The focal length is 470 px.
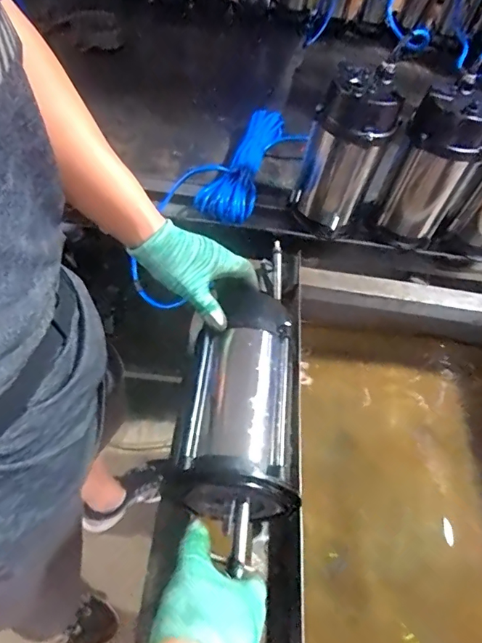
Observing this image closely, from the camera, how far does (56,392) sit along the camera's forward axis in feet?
1.335

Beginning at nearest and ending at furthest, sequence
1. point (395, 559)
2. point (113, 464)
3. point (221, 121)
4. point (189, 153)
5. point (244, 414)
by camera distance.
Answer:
point (244, 414) → point (395, 559) → point (189, 153) → point (221, 121) → point (113, 464)

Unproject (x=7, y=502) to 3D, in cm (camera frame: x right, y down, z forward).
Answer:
(-21.0, 16.3, 42.1)

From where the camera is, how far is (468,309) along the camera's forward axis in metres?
0.786

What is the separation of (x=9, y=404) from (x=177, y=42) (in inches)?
53.14

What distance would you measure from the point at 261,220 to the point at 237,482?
536 millimetres

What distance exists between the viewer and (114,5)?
4.547 feet

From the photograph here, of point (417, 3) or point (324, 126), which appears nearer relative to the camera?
point (324, 126)

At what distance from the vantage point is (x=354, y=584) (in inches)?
26.71

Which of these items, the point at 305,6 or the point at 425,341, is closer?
the point at 425,341

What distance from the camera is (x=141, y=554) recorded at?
1183 millimetres

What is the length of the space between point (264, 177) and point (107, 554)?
3.200ft

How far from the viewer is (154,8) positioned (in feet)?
4.555

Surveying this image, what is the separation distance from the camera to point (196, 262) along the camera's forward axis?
1.738ft

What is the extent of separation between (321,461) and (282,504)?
316 millimetres

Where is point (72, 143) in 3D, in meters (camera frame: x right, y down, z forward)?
(-0.170, -0.179, 0.469)

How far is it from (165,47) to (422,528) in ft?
4.600

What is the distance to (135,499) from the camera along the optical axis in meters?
1.190

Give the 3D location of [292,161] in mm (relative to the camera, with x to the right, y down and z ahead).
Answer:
(104, -325, 949)

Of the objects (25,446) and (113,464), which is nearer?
(25,446)

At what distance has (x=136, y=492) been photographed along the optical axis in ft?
3.899

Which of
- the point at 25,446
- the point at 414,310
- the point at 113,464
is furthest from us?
the point at 113,464

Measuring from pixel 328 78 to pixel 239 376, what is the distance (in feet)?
3.258
